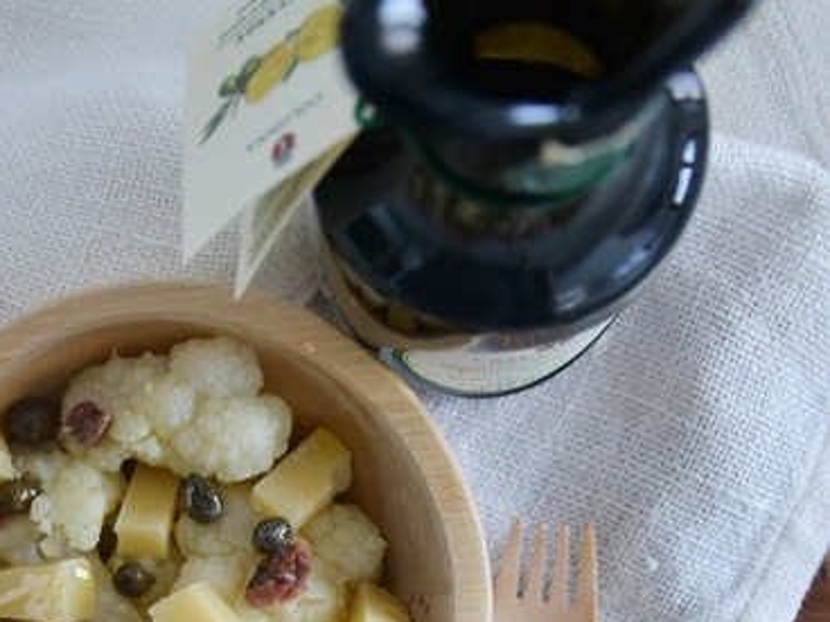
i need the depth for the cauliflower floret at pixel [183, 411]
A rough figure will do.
17 inches
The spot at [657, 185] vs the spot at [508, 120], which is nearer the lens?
the spot at [508, 120]
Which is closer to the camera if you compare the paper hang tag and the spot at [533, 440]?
the paper hang tag
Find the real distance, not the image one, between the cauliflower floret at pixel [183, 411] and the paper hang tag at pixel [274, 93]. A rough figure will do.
3 inches
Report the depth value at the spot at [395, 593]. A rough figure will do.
18 inches
